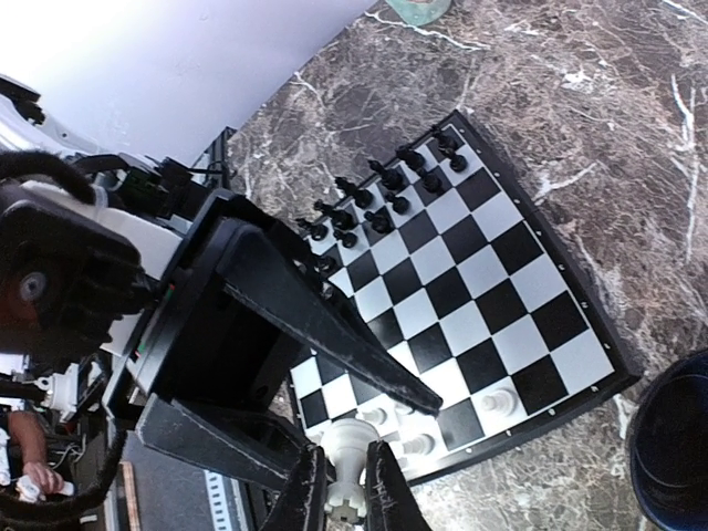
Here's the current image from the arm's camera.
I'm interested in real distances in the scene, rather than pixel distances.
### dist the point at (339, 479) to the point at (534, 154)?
11.9 inches.

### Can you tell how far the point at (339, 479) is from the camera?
3.1 inches.

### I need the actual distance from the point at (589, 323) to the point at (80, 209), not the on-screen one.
10.5 inches.

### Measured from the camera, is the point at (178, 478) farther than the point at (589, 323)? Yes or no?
Yes.

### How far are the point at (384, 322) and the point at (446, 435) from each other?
4.2 inches.

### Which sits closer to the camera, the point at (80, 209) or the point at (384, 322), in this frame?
The point at (80, 209).

